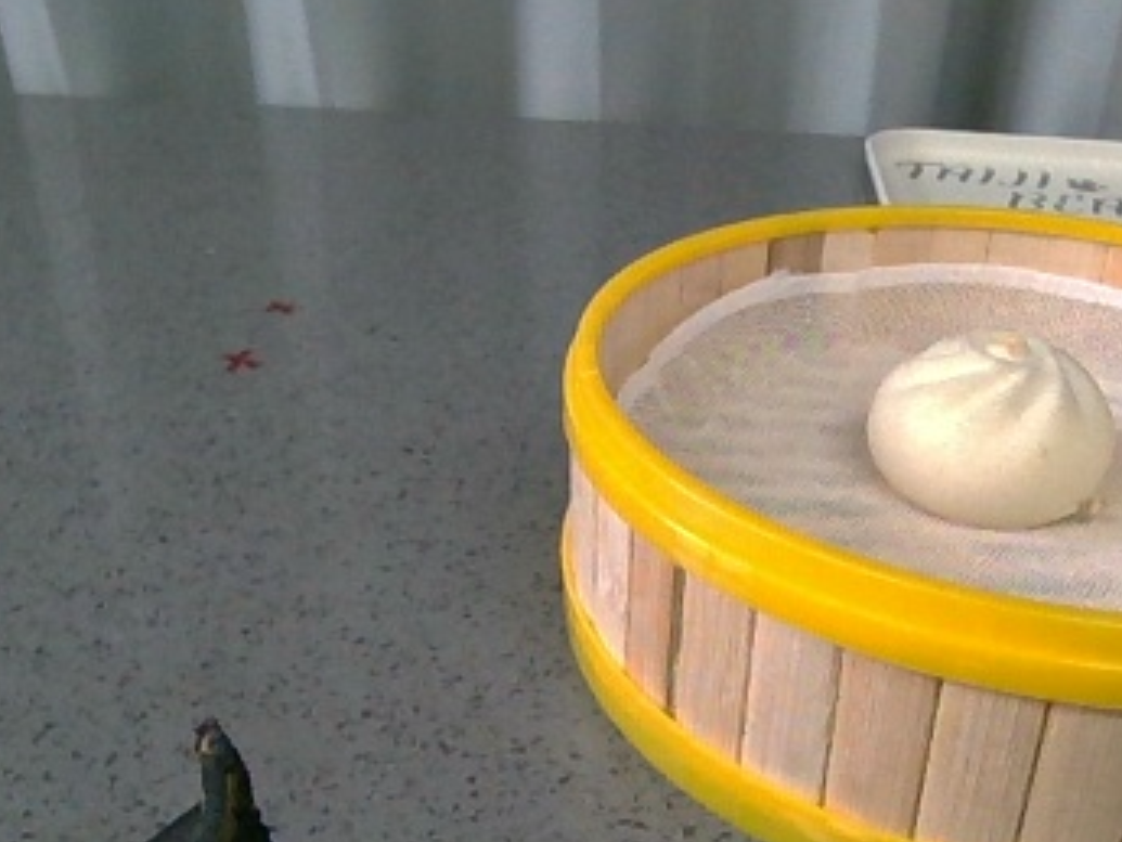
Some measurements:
For the yellow-rimmed wooden steamer basket at (1068, 768) to come late in a sideways sweep across the picture, which side should the sweep start on, right or left? -> Left.
In photo terms, if a rope tied to the yellow-rimmed wooden steamer basket at (1068, 768) is pulled rightwards, does the yellow-rimmed wooden steamer basket at (1068, 768) move toward the centre or away from the centre? -> Away from the centre.
